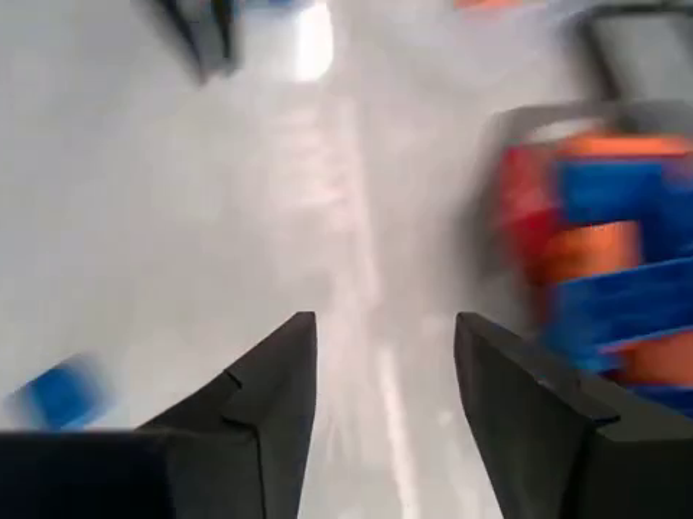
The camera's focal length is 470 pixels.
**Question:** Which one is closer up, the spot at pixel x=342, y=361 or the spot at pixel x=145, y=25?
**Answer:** the spot at pixel x=342, y=361

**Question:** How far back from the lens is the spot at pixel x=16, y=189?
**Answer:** 31.3 centimeters

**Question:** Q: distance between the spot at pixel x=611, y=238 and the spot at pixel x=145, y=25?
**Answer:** 38.4 centimeters

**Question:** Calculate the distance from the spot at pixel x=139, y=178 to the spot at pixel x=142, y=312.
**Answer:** 10.0 centimeters

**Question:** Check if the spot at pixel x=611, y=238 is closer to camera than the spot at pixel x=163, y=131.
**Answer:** yes

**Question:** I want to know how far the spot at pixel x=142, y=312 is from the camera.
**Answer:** 28.6 centimeters

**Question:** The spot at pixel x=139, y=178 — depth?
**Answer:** 32.4 centimeters

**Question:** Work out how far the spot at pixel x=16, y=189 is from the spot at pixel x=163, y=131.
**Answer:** 10.6 centimeters

